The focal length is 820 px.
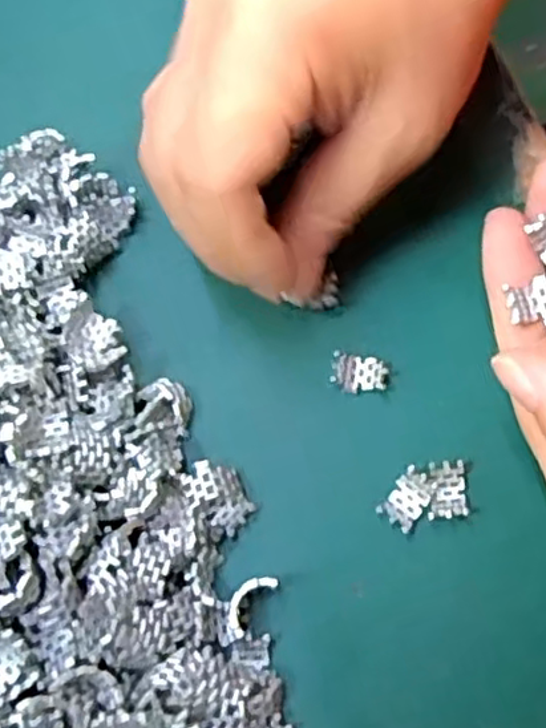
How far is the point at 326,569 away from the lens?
22.3 cm

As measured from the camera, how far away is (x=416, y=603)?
218 mm

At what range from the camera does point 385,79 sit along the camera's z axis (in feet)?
0.660

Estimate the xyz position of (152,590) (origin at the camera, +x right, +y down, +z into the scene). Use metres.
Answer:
(-0.031, 0.058, 0.213)

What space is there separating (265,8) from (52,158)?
116 millimetres

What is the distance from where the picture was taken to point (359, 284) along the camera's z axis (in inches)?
10.01

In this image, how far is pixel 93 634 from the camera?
0.682 ft

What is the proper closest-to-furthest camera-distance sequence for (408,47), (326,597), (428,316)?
(408,47) < (326,597) < (428,316)

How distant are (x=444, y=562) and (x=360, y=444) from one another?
40 millimetres

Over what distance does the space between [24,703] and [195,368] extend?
0.100m

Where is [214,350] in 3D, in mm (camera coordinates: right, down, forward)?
(-17, -4, 253)

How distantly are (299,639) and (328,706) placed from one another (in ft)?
0.060

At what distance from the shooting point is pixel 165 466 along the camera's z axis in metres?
0.224

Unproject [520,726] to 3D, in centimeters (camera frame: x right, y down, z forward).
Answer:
(6.3, 9.3, 20.3)

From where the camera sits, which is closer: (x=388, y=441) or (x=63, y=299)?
(x=388, y=441)

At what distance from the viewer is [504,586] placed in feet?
0.709

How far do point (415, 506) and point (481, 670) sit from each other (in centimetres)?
4.6

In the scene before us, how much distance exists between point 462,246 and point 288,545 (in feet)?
0.351

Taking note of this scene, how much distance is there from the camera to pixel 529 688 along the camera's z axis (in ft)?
0.676

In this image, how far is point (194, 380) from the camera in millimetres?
248

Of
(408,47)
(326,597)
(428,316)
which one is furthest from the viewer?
(428,316)

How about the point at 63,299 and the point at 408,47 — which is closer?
the point at 408,47

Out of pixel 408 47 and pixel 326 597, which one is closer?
pixel 408 47
